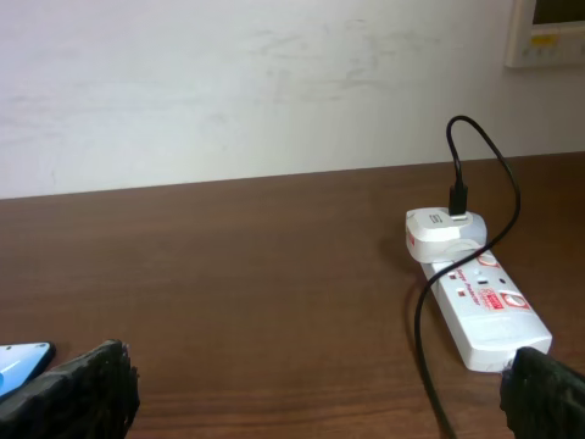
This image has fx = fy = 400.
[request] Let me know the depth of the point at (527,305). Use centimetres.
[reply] 30.1 centimetres
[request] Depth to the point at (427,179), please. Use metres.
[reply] 0.570 metres
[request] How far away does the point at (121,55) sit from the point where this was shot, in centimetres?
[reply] 54.4 centimetres
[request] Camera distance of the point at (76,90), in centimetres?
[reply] 56.7 centimetres
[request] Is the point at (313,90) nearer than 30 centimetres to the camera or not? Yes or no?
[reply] No
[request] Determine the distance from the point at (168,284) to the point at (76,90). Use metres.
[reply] 0.338 metres
